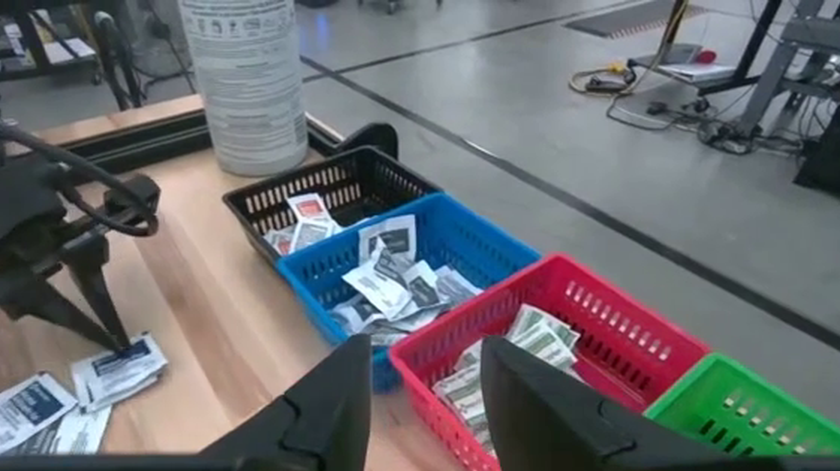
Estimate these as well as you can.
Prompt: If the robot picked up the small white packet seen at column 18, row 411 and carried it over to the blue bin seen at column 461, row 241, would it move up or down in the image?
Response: up

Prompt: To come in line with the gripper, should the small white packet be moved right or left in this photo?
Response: right

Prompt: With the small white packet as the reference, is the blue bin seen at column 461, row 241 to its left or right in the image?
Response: right

